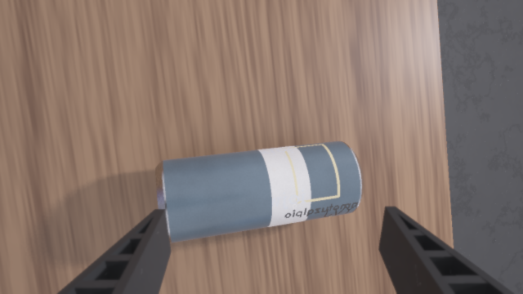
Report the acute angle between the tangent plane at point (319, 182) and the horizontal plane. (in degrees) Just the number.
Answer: 8
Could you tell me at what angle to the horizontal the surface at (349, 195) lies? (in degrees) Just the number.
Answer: 17
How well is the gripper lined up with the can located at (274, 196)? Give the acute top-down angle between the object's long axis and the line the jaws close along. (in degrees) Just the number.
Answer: 4
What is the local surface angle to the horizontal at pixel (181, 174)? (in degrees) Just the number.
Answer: 45
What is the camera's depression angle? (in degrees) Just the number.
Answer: 75
